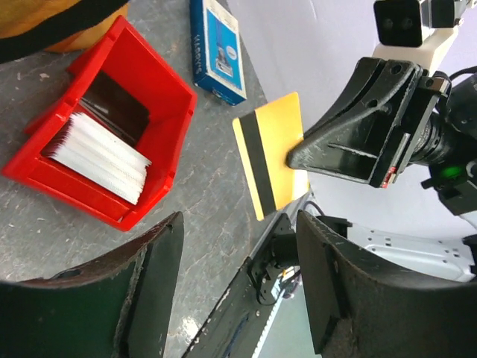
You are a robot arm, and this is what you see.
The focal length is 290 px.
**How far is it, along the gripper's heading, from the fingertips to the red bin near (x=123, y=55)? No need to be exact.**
Around 9 in.

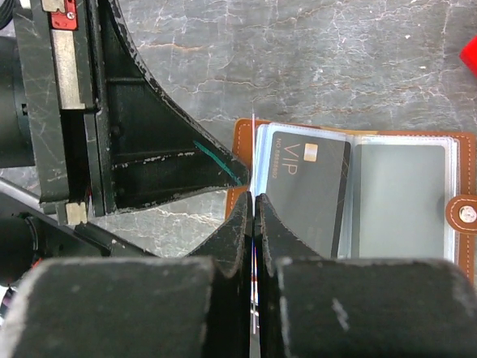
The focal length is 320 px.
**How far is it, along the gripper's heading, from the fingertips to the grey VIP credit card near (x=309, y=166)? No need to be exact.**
Around 2 in.

